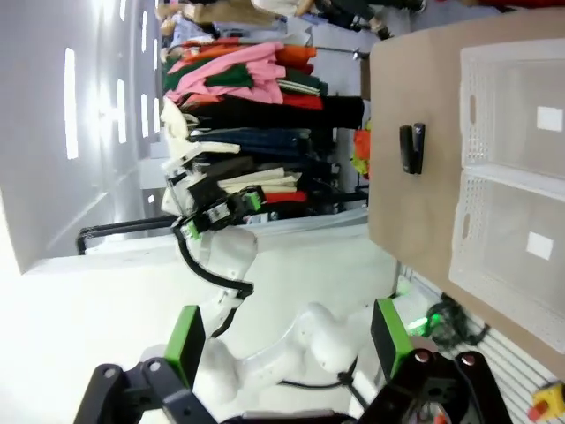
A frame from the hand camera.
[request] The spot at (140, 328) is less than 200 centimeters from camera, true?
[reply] yes
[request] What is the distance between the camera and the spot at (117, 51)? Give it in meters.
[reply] Approximately 3.660 meters.
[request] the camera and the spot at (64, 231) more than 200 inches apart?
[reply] no
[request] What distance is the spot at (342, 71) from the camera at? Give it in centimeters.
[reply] The camera is 266.8 centimeters from the spot at (342, 71).
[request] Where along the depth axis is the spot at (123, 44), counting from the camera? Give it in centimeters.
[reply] Estimated at 386.4 centimeters.
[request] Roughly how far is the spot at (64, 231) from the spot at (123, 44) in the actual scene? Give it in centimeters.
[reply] roughly 333.8 centimeters
